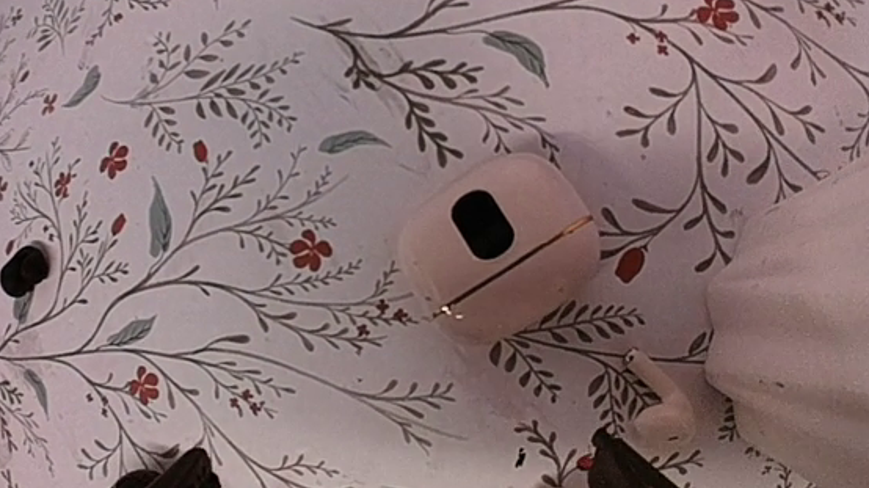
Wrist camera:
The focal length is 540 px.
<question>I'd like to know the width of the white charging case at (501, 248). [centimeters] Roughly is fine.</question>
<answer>5 cm</answer>
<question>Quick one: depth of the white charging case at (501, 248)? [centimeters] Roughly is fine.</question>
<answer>14 cm</answer>
